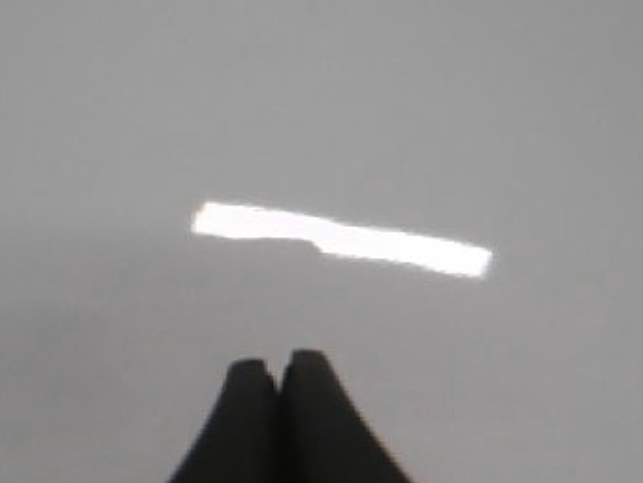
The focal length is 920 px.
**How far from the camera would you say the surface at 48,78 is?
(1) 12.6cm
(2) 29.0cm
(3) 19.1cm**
3

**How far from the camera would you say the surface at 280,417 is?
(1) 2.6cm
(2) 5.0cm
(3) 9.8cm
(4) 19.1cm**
3

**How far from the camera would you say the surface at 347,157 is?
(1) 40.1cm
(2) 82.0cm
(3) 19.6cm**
3

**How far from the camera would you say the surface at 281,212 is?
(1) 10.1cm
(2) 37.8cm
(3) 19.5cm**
3

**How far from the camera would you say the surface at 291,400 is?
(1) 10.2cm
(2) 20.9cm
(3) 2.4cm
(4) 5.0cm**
1

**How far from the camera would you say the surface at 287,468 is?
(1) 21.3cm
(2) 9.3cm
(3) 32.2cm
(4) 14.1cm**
2

